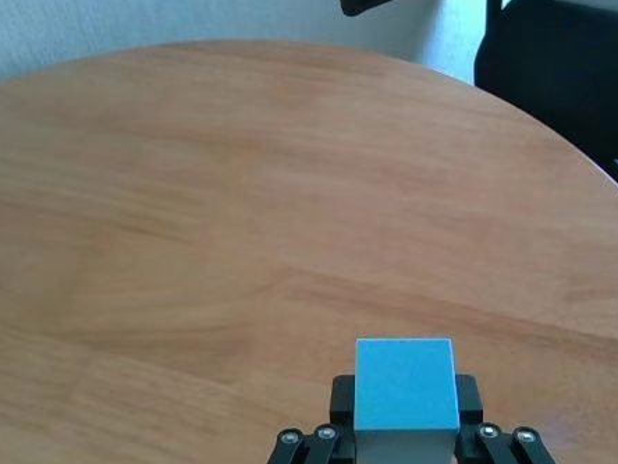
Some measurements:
| the small matte light blue cube camera distance (cm) | 15.4 |
| estimated 3D distance, the small matte light blue cube located at (407,422) to the top blue block located at (407,392) (cm) | 1.0 |
| the top blue block_width (cm) | 2.9 |
| the top blue block distance from lens (cm) | 16.0 |
